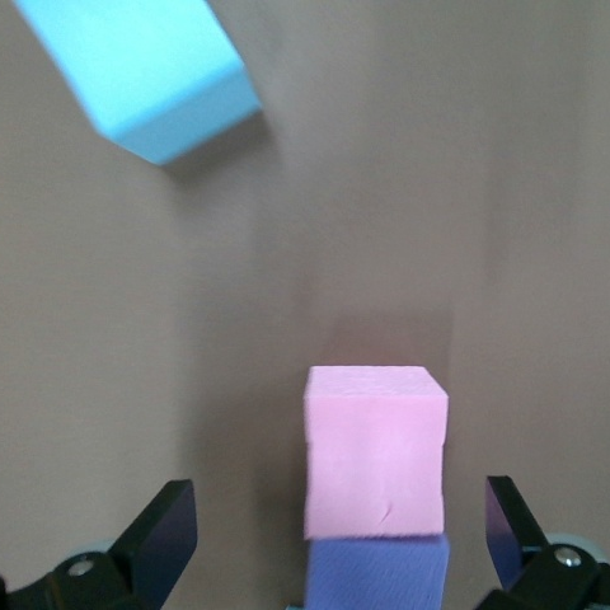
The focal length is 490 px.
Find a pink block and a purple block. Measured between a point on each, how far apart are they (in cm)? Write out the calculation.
Pink block: pixel (378, 445), depth: about 20.7 cm
Purple block: pixel (378, 581), depth: about 21.1 cm
Gap across the image: about 6.0 cm
Depth gap = 21.1 - 20.7 = 0.4 cm
Total distance = sqrt(gap across the image^2 + depth gap^2) = sqrt(6.0^2 + 0.4^2) = 6.0 cm
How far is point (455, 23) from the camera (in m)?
0.25
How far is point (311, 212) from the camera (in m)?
0.25
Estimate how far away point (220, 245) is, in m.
0.25
